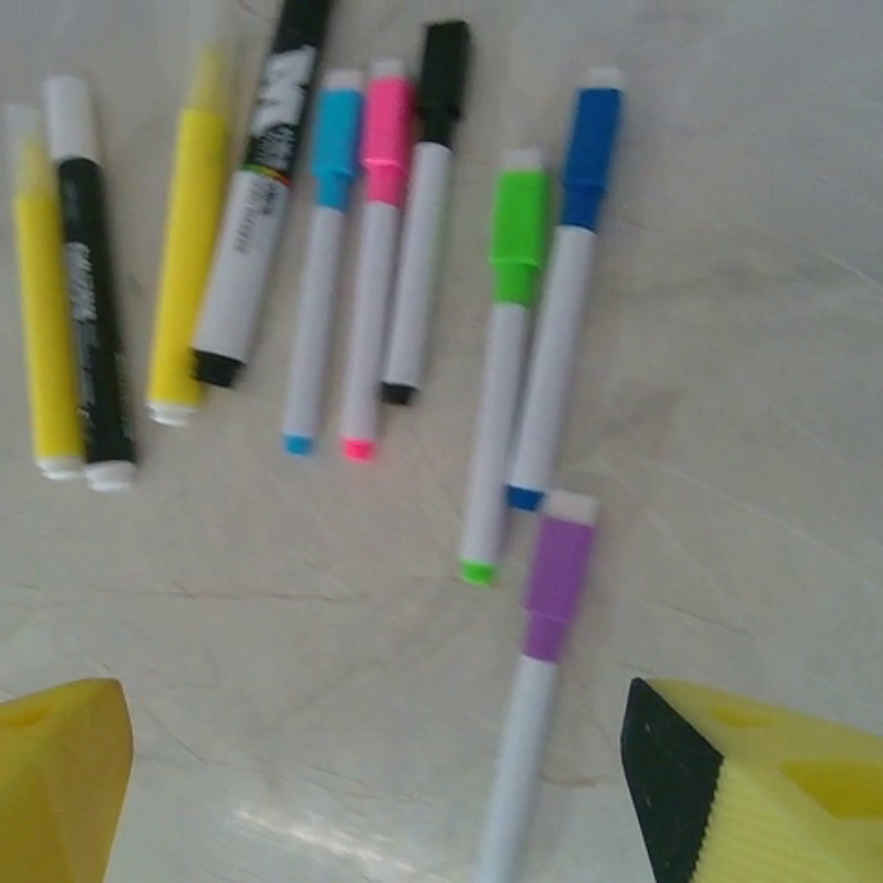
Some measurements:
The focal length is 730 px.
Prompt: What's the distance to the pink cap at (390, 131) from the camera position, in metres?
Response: 0.201 m.

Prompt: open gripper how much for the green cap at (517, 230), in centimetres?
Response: I'd say 1.4 cm.

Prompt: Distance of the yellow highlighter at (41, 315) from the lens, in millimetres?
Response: The depth is 243 mm.

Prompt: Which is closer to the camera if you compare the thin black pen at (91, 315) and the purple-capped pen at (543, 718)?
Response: The purple-capped pen, it seems.

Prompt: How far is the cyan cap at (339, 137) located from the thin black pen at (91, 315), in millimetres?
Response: It's about 98 mm.

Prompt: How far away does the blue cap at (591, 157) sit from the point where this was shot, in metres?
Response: 0.180 m.

